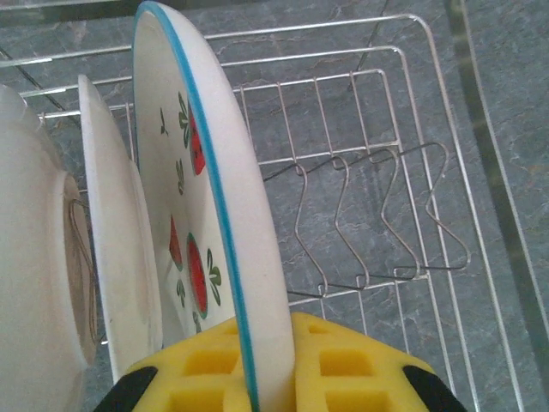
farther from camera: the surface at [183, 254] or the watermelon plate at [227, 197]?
the surface at [183, 254]
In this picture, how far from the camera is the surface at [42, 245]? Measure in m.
0.125 metres
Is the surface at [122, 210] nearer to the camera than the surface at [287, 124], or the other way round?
the surface at [122, 210]
